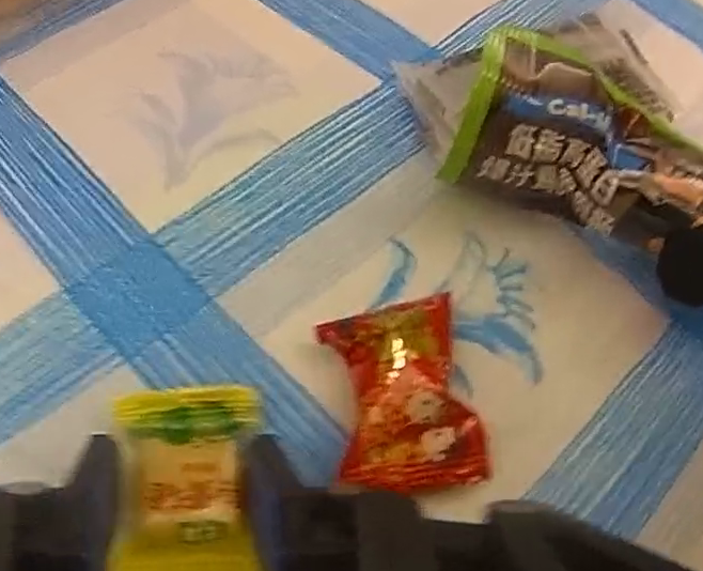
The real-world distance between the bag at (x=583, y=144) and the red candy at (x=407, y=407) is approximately 7.7 cm.
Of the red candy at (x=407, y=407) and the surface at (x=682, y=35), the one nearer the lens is the red candy at (x=407, y=407).
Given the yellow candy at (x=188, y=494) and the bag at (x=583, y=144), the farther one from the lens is the bag.
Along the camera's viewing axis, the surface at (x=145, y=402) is 16.1 cm out.
